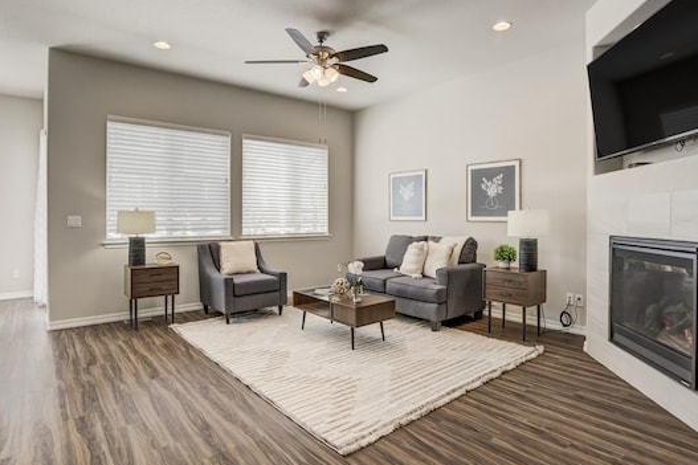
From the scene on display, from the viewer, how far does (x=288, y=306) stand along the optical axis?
5.66m

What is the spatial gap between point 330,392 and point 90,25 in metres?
4.02

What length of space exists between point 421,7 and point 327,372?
10.5 ft

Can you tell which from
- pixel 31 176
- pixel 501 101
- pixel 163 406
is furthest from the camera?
pixel 31 176

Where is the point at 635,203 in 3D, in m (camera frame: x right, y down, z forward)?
(2.11, -0.22, 3.02)

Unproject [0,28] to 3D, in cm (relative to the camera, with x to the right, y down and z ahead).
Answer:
(-340, -199, 391)

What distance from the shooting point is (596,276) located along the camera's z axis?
3.54m

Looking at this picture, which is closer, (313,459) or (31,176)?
(313,459)

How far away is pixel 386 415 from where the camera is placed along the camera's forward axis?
8.49ft

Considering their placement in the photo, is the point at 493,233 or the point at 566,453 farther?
the point at 493,233

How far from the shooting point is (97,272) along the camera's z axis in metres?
4.86

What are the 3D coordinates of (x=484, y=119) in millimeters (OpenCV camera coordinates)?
(1731, -1447, 5201)

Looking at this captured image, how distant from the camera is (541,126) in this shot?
4629 millimetres

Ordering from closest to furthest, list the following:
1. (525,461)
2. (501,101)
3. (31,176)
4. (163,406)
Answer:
1. (525,461)
2. (163,406)
3. (501,101)
4. (31,176)

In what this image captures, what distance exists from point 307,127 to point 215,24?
9.43 feet

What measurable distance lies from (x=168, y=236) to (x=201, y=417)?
326cm

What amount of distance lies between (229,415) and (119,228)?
111 inches

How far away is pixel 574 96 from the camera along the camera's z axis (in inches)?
169

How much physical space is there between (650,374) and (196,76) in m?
5.68

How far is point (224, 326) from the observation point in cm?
465

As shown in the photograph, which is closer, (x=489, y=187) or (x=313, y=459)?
(x=313, y=459)

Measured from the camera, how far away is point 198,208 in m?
5.55

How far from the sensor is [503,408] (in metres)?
2.72
